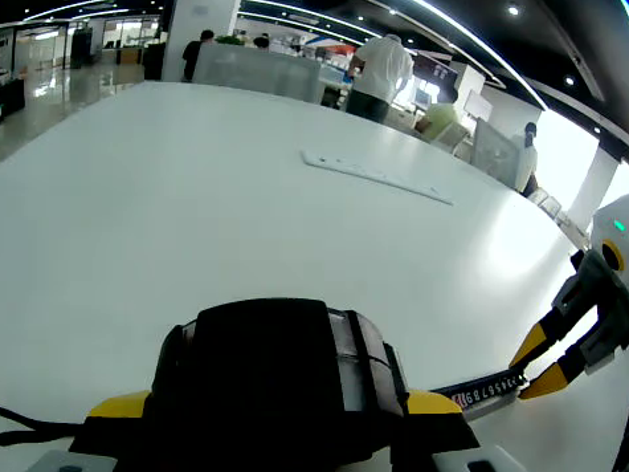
### Which is more close to camera, the point at x=244, y=259 or the black tape measure case @ x=270, y=405?
black tape measure case @ x=270, y=405

### How far away does the point at x=355, y=394 sit from the point where this was shot? Use inches.
2.4

### Does the camera see the point at x=152, y=147 at a greater distance than the point at x=123, y=271? (yes/no)
Yes.

### How far from the camera would you say the point at x=306, y=259 is? Use inches.
8.5

### Where along the depth axis is the point at x=469, y=69, counting from the camera? Use inches.
170.0

### What's the range from the camera to the point at x=483, y=435? Use inches.
5.0

